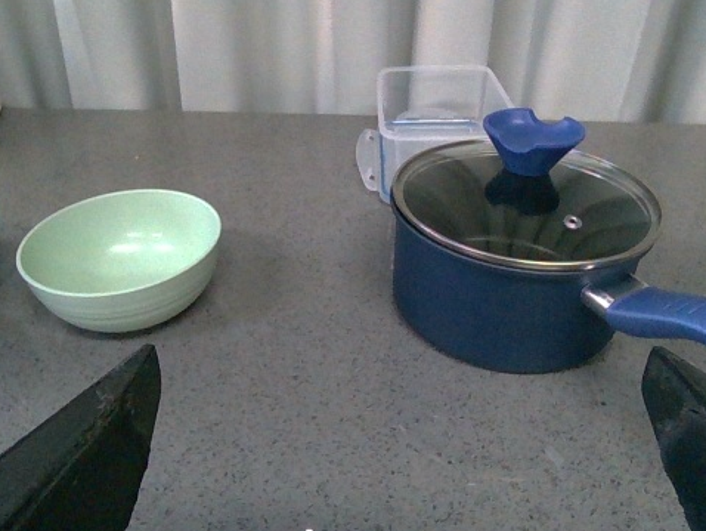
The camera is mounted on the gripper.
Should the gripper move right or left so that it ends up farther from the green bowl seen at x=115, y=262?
Right.
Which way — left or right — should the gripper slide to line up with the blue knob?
Right.
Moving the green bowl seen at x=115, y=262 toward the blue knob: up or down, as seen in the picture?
Up.
